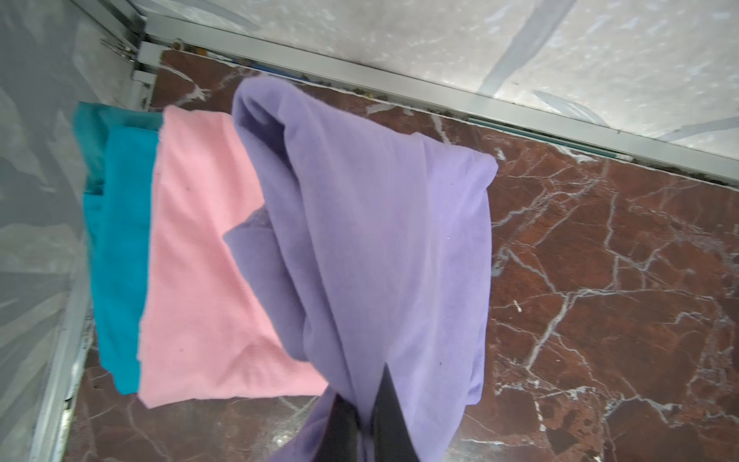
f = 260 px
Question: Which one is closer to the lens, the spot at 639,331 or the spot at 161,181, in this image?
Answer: Closer: the spot at 161,181

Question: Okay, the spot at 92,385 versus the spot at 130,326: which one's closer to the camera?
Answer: The spot at 130,326 is closer.

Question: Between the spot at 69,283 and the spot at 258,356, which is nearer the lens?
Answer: Looks like the spot at 258,356.

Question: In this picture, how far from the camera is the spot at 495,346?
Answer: About 0.255 m from the camera.

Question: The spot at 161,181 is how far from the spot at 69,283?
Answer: About 0.237 m.

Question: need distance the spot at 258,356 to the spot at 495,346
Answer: Around 0.217 m.

